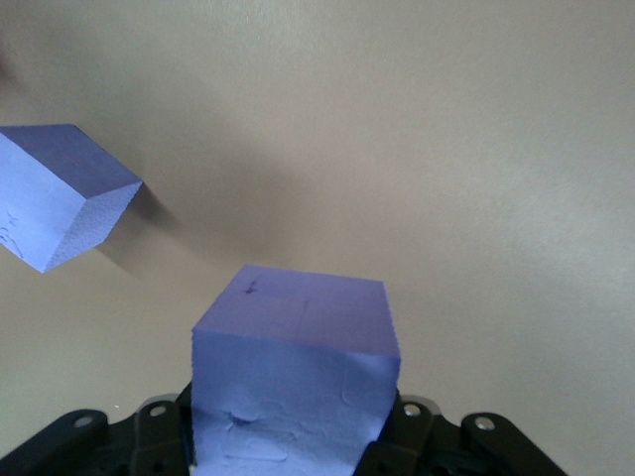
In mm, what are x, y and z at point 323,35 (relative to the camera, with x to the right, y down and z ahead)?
(2, -122, 224)

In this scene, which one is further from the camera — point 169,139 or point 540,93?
point 169,139

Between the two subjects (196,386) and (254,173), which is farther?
(254,173)

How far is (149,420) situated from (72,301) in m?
0.243

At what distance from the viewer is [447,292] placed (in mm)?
268

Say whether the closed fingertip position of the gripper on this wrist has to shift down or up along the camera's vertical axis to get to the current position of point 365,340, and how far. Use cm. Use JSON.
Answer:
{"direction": "up", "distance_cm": 3.4}

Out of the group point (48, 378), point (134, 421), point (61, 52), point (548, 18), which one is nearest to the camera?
point (134, 421)

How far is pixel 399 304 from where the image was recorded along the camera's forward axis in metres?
0.275

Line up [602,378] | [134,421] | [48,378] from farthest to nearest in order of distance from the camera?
[48,378], [602,378], [134,421]

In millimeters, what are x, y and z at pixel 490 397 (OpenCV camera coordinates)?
(130, 118, 292)

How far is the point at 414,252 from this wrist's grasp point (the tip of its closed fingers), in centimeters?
13.4

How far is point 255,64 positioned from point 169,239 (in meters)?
0.134

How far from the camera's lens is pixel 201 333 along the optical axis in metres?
0.109

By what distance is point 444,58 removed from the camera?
0.728 ft

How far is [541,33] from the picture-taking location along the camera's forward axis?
21.3 centimetres

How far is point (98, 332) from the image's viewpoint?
30.8cm

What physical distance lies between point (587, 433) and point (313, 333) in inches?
11.85

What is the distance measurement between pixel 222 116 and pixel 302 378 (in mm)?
189

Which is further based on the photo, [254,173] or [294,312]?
[254,173]

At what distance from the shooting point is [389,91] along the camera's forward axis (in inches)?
9.08

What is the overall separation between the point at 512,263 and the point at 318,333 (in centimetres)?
19.4

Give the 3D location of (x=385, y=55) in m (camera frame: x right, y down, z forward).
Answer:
(0.038, -0.110, 0.224)

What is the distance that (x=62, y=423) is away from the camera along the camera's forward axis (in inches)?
4.13

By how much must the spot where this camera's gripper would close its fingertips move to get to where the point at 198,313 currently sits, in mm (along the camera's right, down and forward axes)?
(-83, -8, 129)

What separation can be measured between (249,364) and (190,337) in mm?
211

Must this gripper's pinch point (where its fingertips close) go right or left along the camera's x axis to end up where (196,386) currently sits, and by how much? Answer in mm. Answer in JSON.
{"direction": "left", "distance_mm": 27}

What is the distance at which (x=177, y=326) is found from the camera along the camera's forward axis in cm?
29.9
